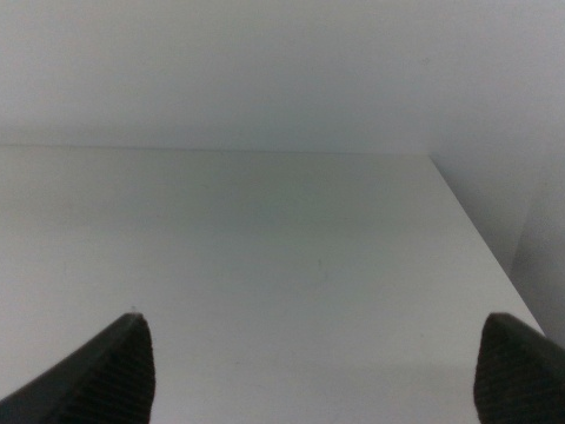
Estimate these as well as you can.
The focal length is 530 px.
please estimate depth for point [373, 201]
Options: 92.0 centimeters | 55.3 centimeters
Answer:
55.3 centimeters
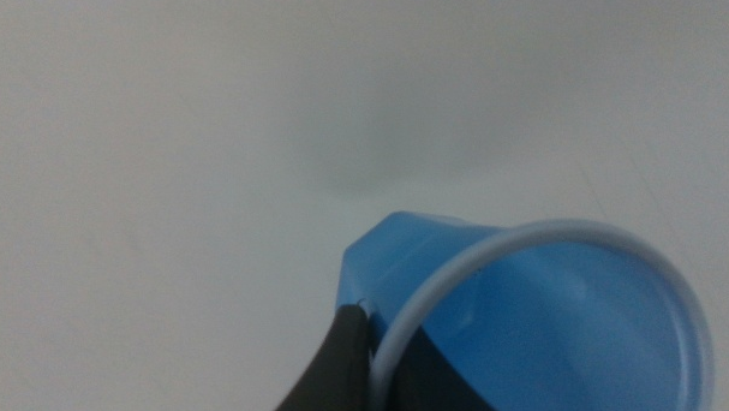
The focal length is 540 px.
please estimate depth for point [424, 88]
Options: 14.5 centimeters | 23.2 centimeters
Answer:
23.2 centimeters
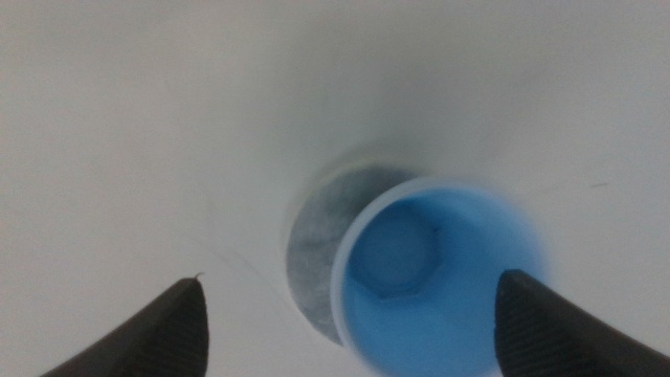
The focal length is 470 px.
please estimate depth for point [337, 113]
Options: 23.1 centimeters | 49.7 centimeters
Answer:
23.1 centimeters
